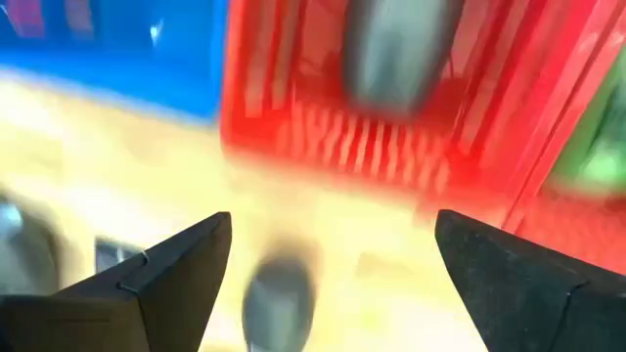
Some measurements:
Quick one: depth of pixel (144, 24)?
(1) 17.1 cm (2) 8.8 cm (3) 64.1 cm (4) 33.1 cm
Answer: 1
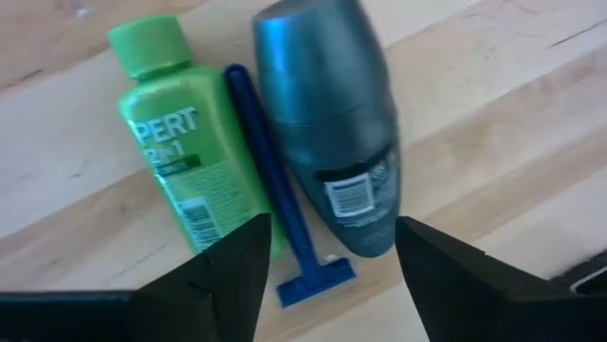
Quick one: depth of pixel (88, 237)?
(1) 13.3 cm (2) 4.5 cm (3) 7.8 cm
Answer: 1
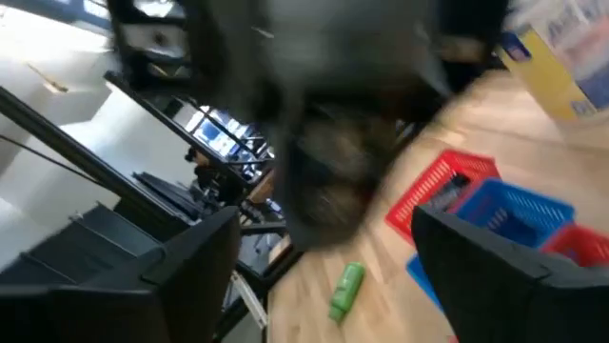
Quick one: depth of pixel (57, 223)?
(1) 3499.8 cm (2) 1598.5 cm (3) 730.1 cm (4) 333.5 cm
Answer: 4
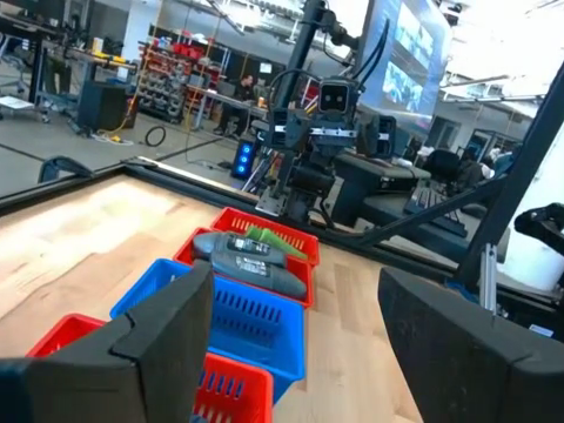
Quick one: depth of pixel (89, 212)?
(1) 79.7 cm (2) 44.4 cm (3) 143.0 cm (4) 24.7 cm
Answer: 2
